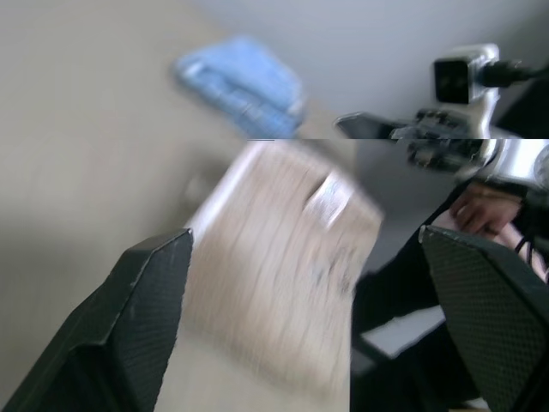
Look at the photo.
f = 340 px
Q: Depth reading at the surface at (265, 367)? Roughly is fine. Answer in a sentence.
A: Along the camera's viewing axis, the surface at (265, 367) is 19 cm out.
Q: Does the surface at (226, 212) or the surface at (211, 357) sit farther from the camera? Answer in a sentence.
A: Of the surface at (226, 212) and the surface at (211, 357), the camera is farther from the surface at (226, 212).
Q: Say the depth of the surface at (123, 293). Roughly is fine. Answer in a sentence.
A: Measured from the camera, the surface at (123, 293) is 6 cm away.
